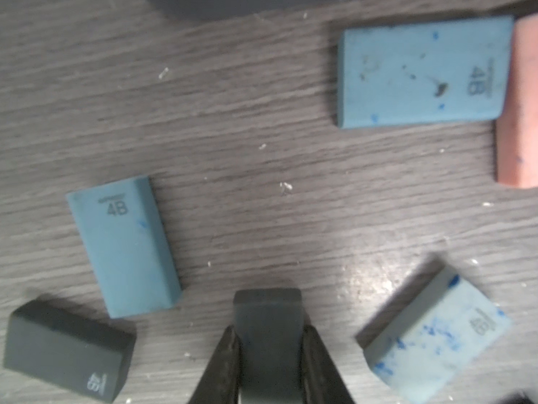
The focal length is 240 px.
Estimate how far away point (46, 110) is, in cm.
8.0
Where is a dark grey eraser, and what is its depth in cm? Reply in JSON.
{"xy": [69, 350], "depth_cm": 8.8}
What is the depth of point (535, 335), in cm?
8.9
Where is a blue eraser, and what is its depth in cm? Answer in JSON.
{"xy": [114, 209], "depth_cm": 7.7}
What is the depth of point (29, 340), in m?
0.088
